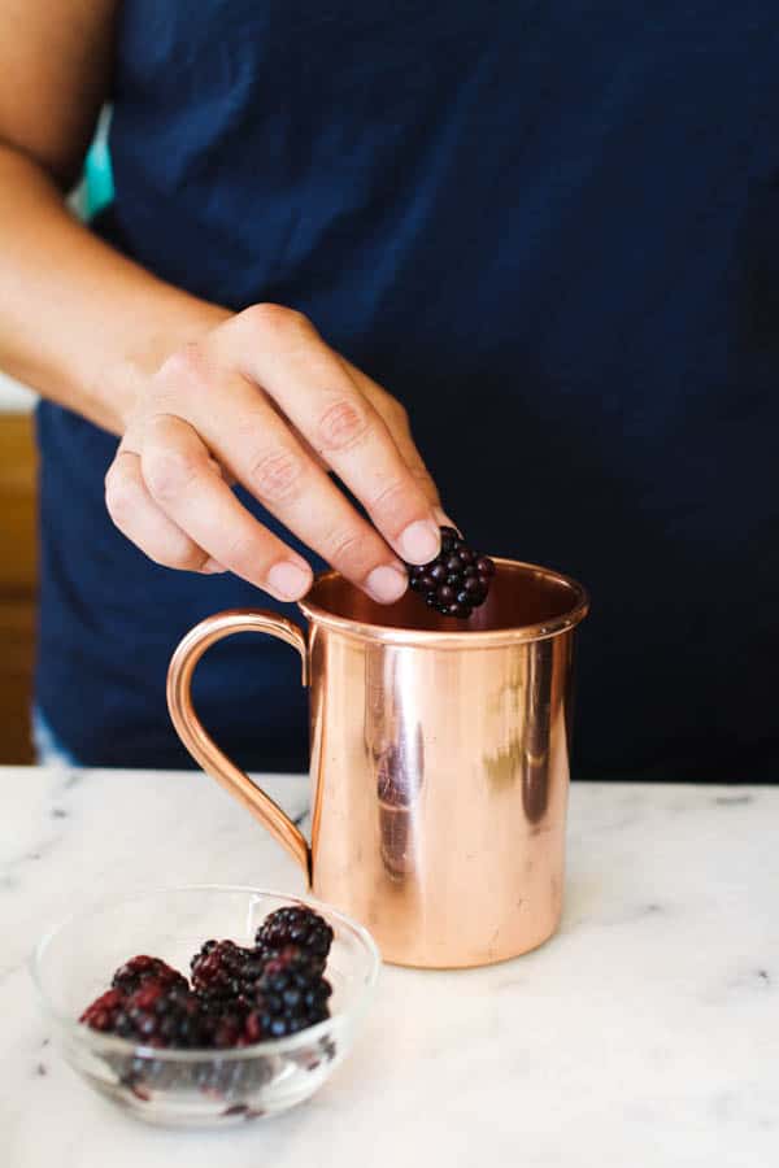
How far apart, point to point, are the blackberry held in fingers located at x=453, y=578 and the bowl of blackberries located at x=205, y=999?
It's about 15.4 cm.

Does the surface at x=70, y=0 or the bowl of blackberries located at x=205, y=999 sit farther from the camera?
The surface at x=70, y=0.

Which is the more distant of the blackberry held in fingers located at x=453, y=578 and the clear glass bowl rim located at x=207, y=1053?
The blackberry held in fingers is deeper.

Give me the depth of the surface at x=748, y=839.
About 74.1 cm.

